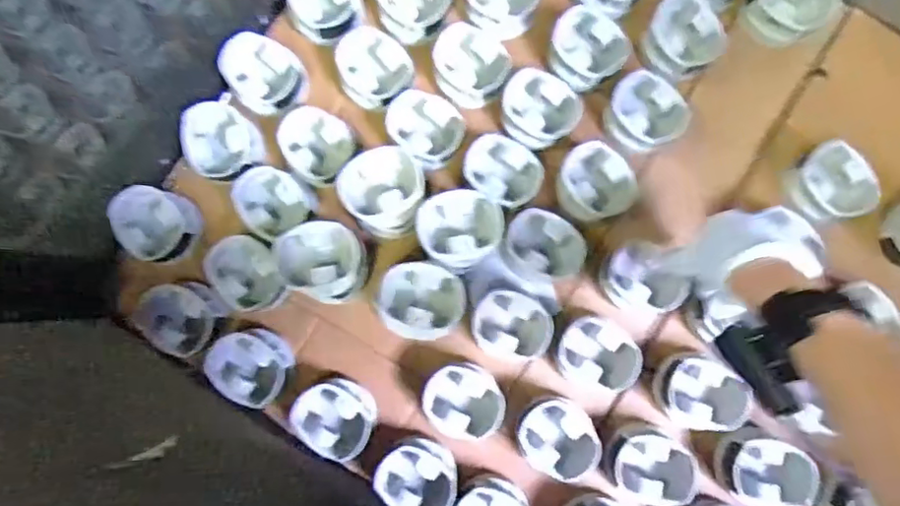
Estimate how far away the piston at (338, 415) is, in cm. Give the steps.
Opposite edges: (295, 398), (368, 441)
Physical size ≈ 8.7 cm
Apparent size = sqrt((368 - 295)^2 + (441 - 398)^2) = 85 px
Focal length ≈ 590 px
Depth = focal length * physical size / apparent size = 590 * 8.7 / 85 = 60.4 cm
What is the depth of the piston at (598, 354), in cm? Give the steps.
Opposite edges: (558, 340), (642, 365)
Physical size ≈ 9.0 cm
Apparent size = sqrt((642 - 558)^2 + (365 - 340)^2) = 88 px
Depth = focal length * physical size / apparent size = 590 * 9.0 / 88 = 60.3 cm
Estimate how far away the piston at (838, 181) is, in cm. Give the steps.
Opposite edges: (783, 181), (879, 181)
Physical size ≈ 10.1 cm
Apparent size = 879 - 783 = 96 px
Depth = focal length * physical size / apparent size = 590 * 10.1 / 96 = 62.1 cm
